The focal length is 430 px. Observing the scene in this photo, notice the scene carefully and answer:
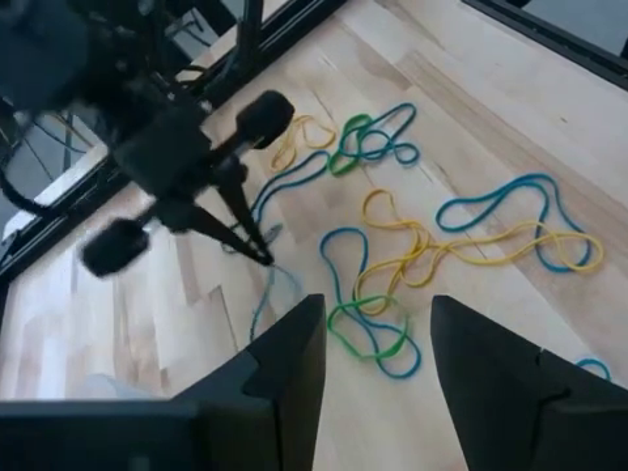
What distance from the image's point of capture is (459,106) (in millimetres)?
364

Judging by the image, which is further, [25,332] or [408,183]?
[25,332]

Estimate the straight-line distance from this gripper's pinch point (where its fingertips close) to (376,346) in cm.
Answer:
20.2

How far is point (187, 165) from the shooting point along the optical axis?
266 mm

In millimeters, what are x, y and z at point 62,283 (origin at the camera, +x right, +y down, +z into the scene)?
(-338, 64, 589)

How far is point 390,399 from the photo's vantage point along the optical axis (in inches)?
10.86

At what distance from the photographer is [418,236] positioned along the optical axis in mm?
324

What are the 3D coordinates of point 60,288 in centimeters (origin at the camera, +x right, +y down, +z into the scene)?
(-33.7, 7.1, 58.4)

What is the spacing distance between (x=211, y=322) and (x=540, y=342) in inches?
11.02

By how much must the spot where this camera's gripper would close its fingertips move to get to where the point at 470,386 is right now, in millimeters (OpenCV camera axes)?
(13, 9, -29)

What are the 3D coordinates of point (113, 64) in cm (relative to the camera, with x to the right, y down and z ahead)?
(-12.7, -10.9, 27.8)

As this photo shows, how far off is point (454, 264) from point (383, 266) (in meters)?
0.06

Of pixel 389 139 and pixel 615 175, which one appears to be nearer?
pixel 615 175

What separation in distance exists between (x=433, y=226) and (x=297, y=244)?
5.03 inches

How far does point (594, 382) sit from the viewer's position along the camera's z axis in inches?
2.38

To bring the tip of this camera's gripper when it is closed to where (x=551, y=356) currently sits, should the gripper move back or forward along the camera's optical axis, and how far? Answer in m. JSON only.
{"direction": "back", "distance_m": 0.039}

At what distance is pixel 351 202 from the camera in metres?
0.38

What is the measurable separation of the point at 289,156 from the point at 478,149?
20.1 centimetres

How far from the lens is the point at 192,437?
3.6cm

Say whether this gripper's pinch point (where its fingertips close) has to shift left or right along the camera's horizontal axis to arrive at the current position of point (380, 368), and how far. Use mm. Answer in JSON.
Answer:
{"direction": "right", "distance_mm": 29}

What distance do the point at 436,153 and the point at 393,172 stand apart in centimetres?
4.0

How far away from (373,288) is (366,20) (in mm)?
352

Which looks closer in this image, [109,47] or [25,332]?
[109,47]

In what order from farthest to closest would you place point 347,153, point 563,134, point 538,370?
1. point 347,153
2. point 563,134
3. point 538,370

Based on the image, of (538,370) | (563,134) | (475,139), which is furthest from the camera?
(475,139)

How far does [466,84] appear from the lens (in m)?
0.37

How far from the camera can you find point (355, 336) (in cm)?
31.3
